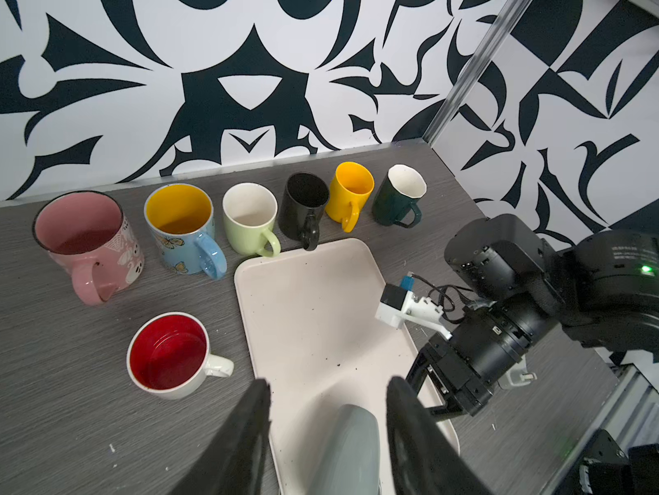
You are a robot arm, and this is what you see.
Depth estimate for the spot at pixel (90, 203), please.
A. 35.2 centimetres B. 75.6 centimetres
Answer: A. 35.2 centimetres
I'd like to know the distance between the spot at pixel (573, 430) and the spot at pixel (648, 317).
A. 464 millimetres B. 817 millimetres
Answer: A. 464 millimetres
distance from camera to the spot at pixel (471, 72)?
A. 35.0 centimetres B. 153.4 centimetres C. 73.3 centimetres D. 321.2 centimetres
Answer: C. 73.3 centimetres
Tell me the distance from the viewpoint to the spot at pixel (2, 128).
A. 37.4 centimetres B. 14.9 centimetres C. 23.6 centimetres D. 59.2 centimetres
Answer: A. 37.4 centimetres
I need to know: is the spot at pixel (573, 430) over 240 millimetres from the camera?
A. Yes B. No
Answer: A. Yes
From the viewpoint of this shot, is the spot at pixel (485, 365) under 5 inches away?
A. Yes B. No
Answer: B. No
